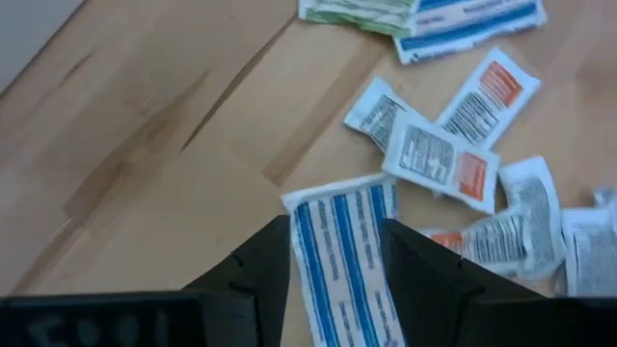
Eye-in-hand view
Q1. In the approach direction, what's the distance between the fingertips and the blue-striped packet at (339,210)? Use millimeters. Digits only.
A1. 33

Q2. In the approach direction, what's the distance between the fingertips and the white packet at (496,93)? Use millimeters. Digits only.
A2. 69

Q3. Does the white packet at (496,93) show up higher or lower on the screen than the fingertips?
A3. Higher

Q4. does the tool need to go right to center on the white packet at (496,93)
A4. Yes

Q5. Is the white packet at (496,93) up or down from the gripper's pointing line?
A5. up

